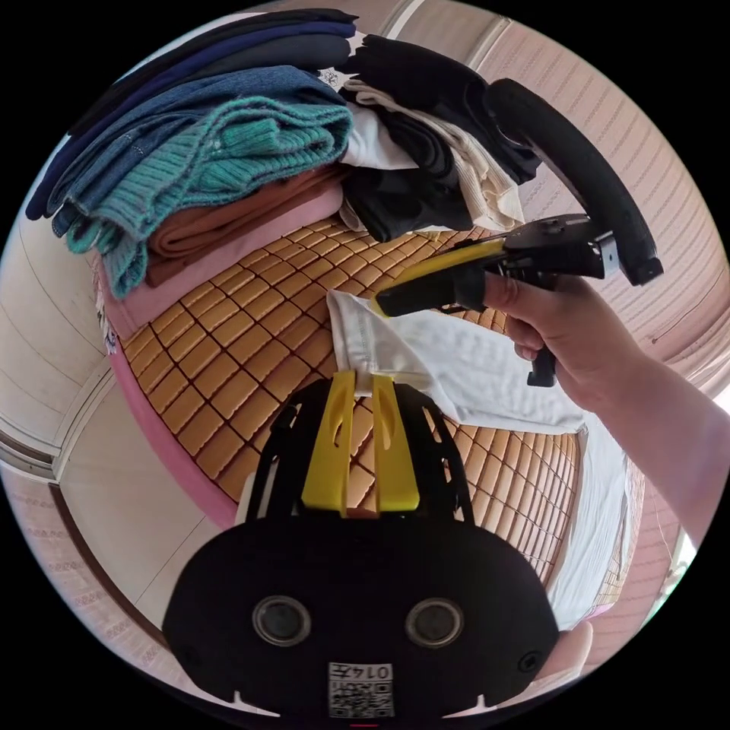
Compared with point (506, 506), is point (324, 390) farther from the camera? no
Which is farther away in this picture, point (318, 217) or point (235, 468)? point (318, 217)
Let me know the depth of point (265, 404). 153 mm
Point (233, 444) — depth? 134 mm
